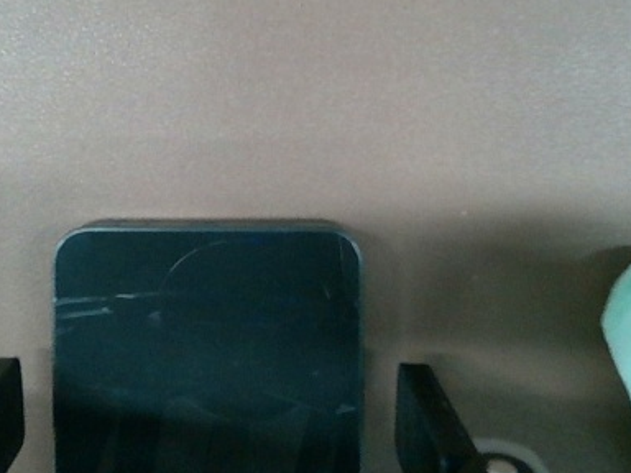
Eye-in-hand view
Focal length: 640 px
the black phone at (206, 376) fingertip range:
0.6 in.
